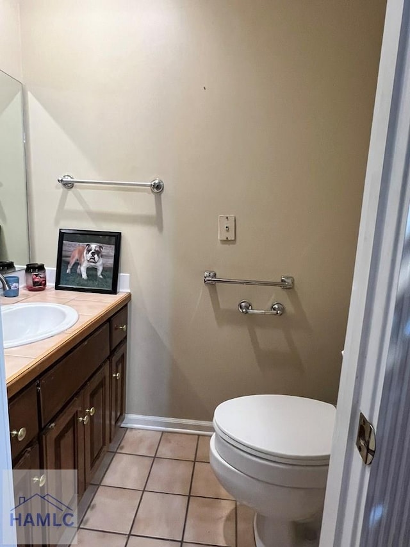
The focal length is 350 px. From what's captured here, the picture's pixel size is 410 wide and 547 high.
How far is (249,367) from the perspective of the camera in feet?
6.05

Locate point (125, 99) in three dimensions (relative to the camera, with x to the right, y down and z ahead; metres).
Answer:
(-0.39, -0.85, 1.69)

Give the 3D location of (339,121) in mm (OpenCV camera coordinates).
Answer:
(624, -706, 1611)

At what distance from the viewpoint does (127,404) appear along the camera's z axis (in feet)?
6.44

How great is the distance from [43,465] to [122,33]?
182 centimetres

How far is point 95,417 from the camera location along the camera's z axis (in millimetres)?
1470

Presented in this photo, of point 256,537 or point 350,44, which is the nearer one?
point 256,537

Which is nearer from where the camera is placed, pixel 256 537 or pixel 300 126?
pixel 256 537

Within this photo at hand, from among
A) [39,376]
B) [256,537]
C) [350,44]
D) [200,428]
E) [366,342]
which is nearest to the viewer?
[366,342]

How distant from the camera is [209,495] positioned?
5.07 feet

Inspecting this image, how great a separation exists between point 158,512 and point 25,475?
27.9 inches

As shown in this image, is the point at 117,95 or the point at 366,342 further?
the point at 117,95

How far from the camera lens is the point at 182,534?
135 centimetres

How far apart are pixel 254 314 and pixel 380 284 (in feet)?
4.33

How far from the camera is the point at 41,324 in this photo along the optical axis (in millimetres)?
1478

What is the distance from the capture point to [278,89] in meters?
1.62

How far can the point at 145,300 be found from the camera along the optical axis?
1845mm

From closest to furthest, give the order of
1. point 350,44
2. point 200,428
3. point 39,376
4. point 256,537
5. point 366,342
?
point 366,342
point 39,376
point 256,537
point 350,44
point 200,428

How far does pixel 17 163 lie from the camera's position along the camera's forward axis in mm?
1723

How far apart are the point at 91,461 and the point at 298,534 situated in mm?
859

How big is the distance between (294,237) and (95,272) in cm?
103

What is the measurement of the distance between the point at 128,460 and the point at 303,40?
7.08 ft

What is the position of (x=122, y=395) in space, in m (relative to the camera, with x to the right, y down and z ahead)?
(-0.44, 0.65, 1.85)
